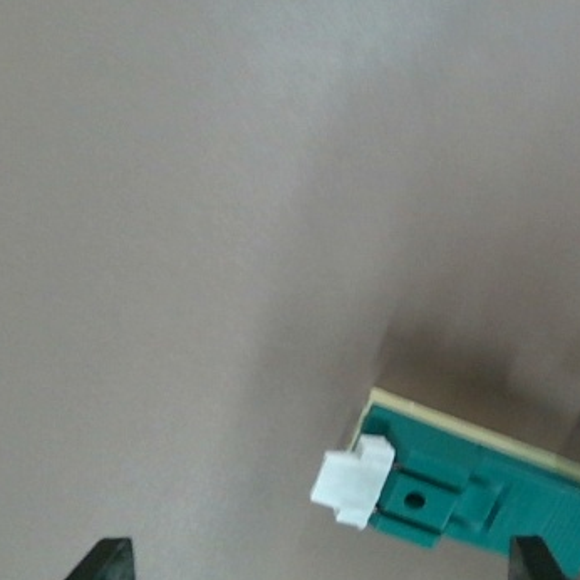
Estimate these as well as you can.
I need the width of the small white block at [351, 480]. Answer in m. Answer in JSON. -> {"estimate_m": 0.026}
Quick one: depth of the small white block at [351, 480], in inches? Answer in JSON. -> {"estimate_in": 10.2}
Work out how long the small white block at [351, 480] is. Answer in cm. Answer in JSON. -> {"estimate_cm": 3.7}
